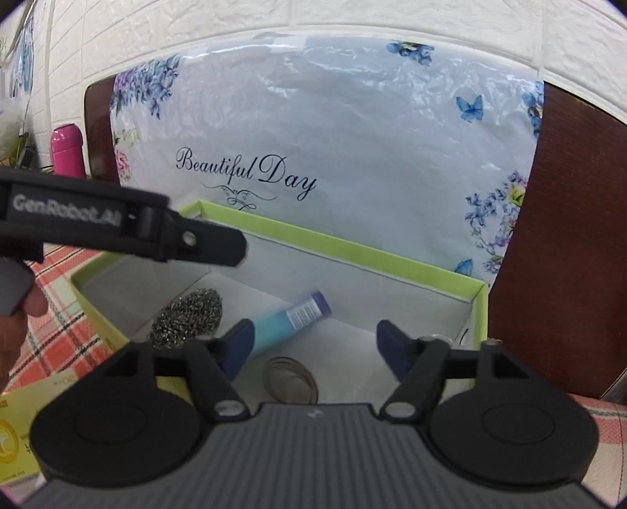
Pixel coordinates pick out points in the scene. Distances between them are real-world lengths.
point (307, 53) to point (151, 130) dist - 21 cm
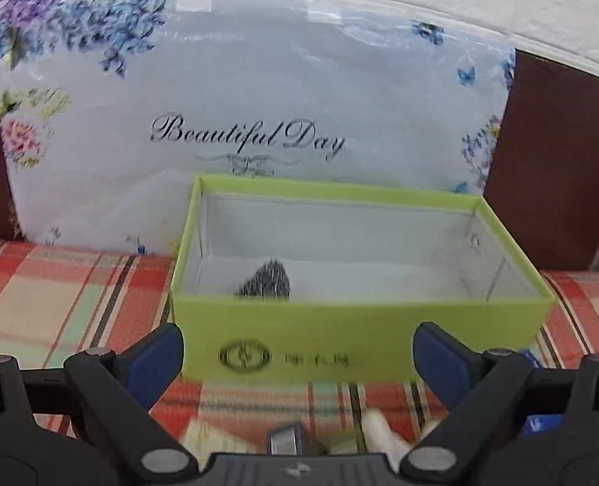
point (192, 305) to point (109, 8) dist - 25 cm
